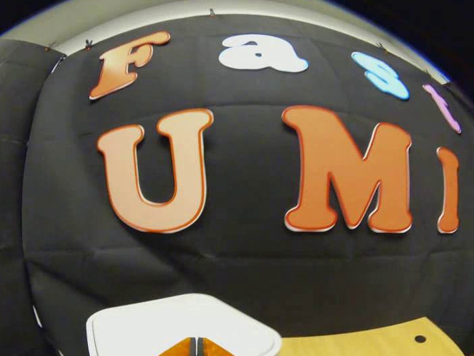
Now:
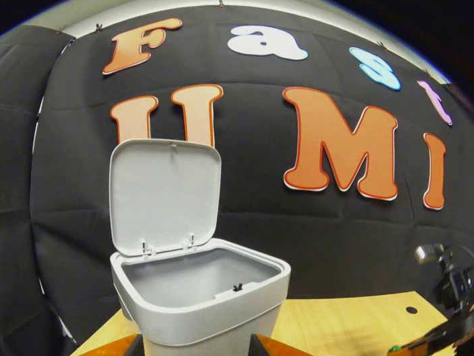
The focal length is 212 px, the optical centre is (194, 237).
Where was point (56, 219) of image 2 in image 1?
[48, 258]
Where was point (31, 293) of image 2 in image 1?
[28, 325]
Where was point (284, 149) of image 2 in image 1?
[285, 184]
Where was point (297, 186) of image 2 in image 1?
[300, 227]
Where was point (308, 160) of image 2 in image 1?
[313, 195]
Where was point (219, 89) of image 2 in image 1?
[208, 115]
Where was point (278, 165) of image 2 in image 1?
[279, 204]
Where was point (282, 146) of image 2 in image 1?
[283, 181]
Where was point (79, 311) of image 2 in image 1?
[77, 343]
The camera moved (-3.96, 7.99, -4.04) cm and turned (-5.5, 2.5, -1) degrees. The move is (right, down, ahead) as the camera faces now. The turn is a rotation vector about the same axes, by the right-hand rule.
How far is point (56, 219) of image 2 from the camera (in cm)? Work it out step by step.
Match in image 1: (48, 258)
Lens distortion: too large to triangulate
Depth ≈ 58.8 cm
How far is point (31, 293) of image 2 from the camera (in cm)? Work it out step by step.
Match in image 1: (28, 325)
Lens distortion: too large to triangulate
Depth ≈ 54.6 cm
